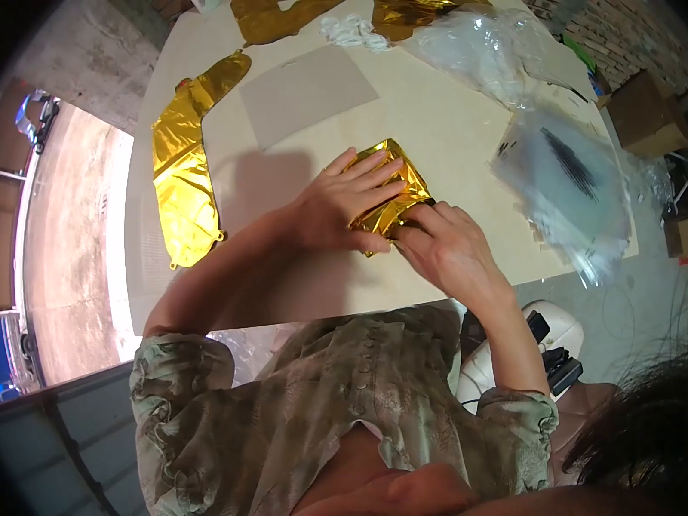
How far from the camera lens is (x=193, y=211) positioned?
1.198 ft

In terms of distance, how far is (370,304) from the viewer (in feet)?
1.084

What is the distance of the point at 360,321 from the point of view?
0.485 metres

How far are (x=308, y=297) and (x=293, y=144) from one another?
0.713 feet

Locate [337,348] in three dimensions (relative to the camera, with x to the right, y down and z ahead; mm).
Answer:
(-11, 136, 384)

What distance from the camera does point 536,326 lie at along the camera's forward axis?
1.907ft

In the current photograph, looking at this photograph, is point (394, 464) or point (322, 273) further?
point (322, 273)

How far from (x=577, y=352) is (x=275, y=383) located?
0.876 m

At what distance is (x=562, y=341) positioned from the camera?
1.845 feet

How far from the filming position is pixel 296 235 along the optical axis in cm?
28.6

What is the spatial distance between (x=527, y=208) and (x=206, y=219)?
0.464 meters

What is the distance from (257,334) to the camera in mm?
1248

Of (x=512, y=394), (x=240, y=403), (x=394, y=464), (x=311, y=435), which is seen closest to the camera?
(x=394, y=464)

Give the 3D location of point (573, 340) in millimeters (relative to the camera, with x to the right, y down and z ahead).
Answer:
(703, 246, 555)

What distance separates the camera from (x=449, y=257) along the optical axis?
24.7 cm

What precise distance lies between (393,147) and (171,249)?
1.248 ft

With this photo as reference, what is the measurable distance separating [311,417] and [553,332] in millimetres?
726

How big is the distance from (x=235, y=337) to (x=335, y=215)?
3.899ft

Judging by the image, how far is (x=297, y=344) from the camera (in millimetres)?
417

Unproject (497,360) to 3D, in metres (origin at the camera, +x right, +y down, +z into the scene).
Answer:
(0.199, 0.133, 0.283)

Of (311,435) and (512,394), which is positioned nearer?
(311,435)

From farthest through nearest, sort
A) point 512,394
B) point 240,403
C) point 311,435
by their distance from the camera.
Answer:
point 512,394
point 240,403
point 311,435

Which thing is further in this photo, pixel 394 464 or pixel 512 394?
pixel 512 394
